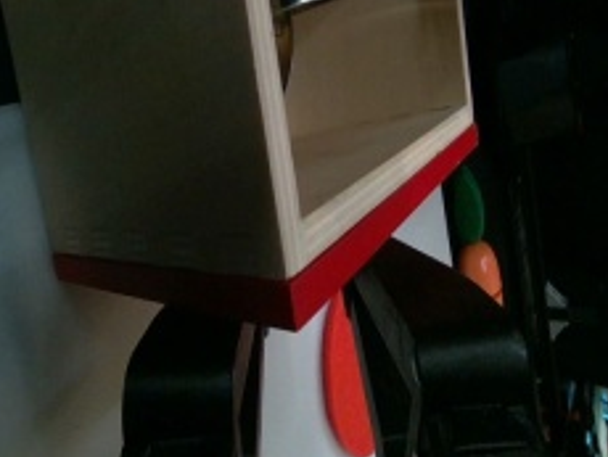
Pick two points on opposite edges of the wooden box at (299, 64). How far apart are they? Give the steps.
Real span ≈ 12.1 cm
Opposite edges: (21, 95), (463, 47)
Span in the image = sqrt((463 - 21)^2 + (95 - 47)^2) = 445 px
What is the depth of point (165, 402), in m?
0.069
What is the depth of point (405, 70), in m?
0.134
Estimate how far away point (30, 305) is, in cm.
10.2
